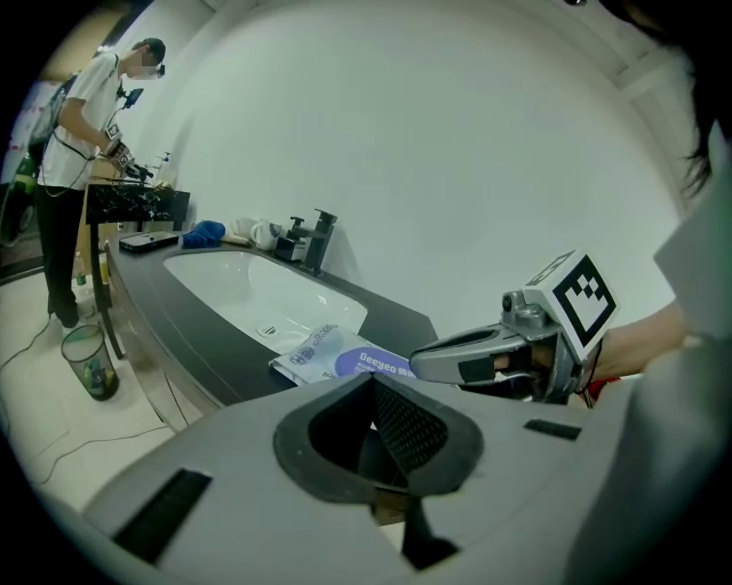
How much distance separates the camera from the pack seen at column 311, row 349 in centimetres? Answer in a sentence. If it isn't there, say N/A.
Along the camera's viewing axis, the pack seen at column 311, row 349 is 17.5 centimetres out.

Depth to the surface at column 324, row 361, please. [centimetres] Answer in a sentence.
The surface at column 324, row 361 has a depth from the camera of 16.2 centimetres.

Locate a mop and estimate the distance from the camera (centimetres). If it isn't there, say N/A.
N/A

